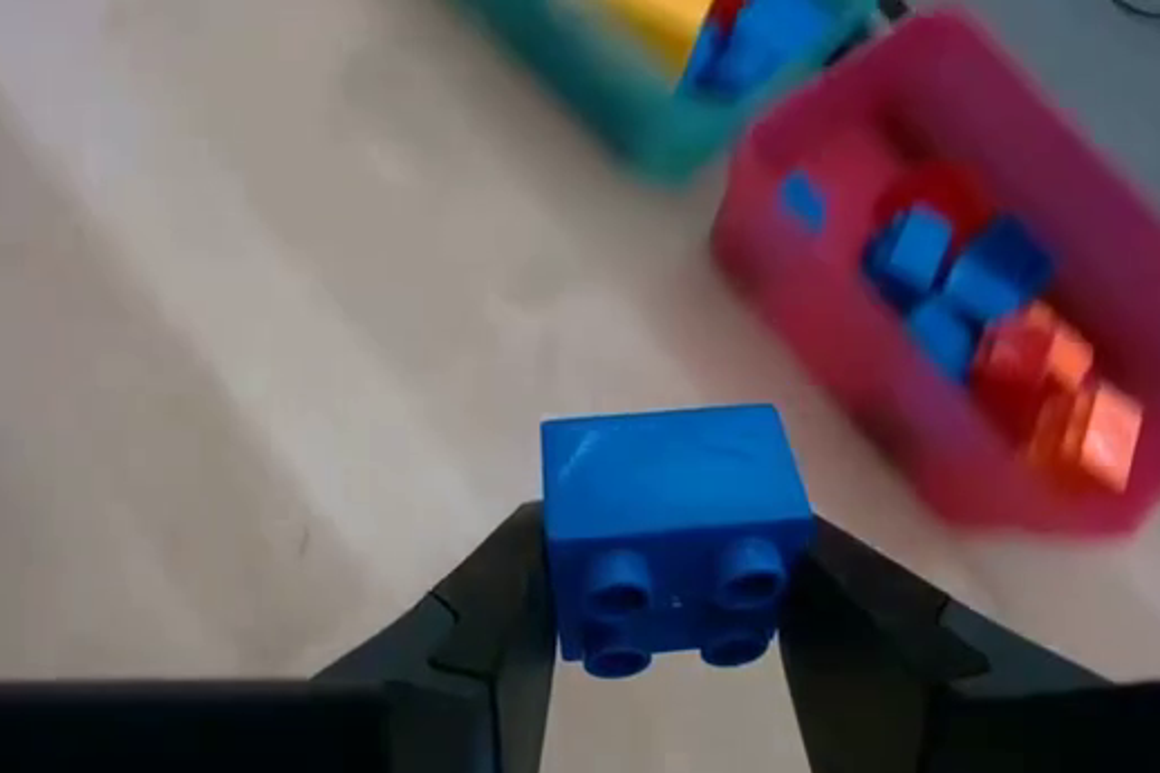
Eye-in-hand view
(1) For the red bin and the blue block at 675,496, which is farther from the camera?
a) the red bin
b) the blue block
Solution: a) the red bin
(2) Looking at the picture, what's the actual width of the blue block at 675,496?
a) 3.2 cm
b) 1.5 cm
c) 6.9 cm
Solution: a) 3.2 cm
